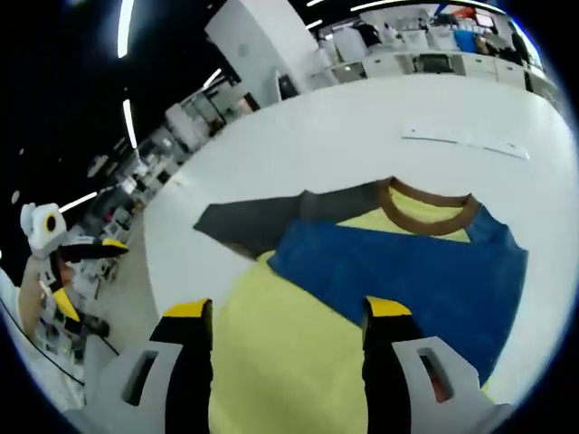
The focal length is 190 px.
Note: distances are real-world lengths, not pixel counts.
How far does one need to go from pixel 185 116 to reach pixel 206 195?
5742 millimetres

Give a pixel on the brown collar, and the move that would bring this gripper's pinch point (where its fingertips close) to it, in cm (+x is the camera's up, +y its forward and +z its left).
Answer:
(430, 212), offset (6.1, 5.8, -16.4)

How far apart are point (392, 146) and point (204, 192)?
1.966ft

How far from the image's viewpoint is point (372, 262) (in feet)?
0.630

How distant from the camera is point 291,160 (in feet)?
1.480

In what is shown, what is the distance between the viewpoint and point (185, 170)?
1.236 metres

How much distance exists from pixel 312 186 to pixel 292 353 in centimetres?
26.6

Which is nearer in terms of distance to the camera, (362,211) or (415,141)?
(362,211)

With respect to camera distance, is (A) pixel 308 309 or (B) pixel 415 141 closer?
(A) pixel 308 309

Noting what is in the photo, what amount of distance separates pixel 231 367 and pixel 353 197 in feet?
0.943

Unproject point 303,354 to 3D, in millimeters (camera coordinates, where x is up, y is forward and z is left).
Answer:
(-141, 159, -18)

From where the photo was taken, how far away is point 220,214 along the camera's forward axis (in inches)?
17.72

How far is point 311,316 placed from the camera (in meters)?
0.186

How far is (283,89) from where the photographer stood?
220.1 cm

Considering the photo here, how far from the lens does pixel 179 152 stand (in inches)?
198.31

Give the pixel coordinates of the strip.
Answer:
(461, 140)

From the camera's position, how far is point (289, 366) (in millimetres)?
156

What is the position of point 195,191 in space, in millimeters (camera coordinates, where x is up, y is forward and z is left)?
(104, 705, 359)

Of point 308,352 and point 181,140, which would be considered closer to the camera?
point 308,352
